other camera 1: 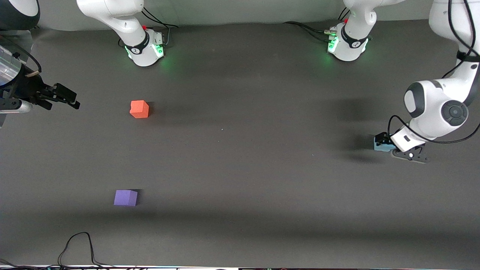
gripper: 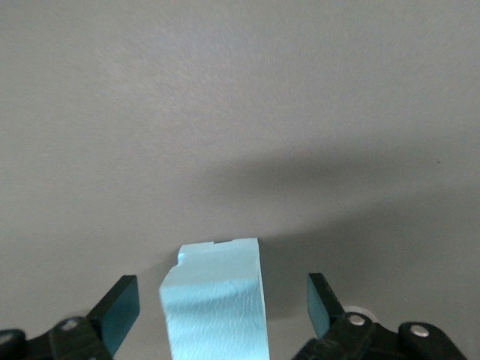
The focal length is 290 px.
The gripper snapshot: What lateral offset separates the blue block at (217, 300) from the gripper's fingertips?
Left: 0.3 centimetres.
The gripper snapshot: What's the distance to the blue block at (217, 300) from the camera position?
15.7 centimetres.
